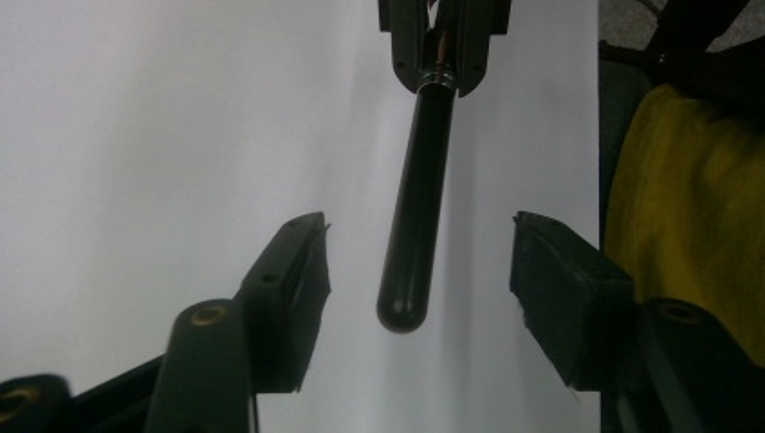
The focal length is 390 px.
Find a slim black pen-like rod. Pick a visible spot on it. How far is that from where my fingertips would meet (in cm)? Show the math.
Where the fingertips would meet: pixel (416, 242), depth ≈ 11.4 cm
Slim black pen-like rod: pixel (405, 285), depth ≈ 8.6 cm
Forward = object depth − fingertip depth = 8.6 − 11.4 = -2.8 cm
Right of the fingertips ≈ -0.5 cm
Down from the fingertips ≈ 0.8 cm
Distance = √(forward² + right² + down²) = √((-2.8)² + (-0.5)² + 0.8²) = 3.0 cm
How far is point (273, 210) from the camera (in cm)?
18.6
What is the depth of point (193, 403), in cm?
5.0
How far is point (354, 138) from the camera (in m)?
0.20
